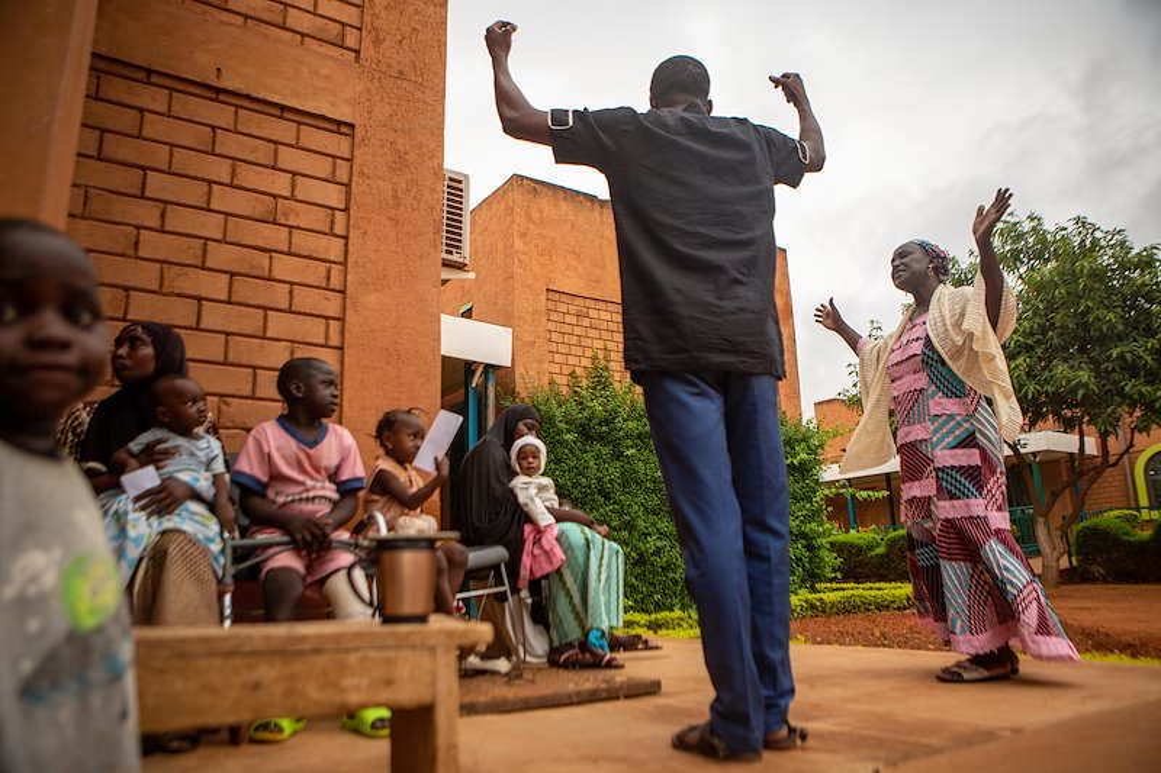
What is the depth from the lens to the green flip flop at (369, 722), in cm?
271.5
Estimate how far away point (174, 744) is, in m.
2.457
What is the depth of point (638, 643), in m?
5.672
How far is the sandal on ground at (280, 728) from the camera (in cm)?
264.1
